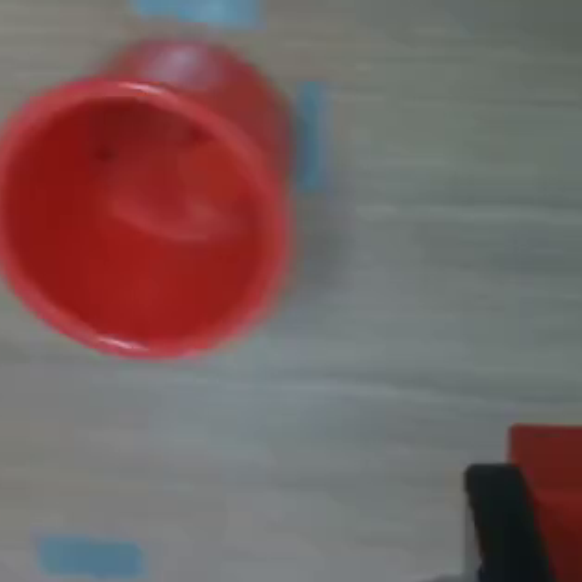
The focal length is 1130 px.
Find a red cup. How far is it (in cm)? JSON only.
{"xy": [136, 188], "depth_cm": 42.0}
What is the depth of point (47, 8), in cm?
40.2
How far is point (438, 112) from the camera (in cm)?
40.5
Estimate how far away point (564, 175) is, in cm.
41.0
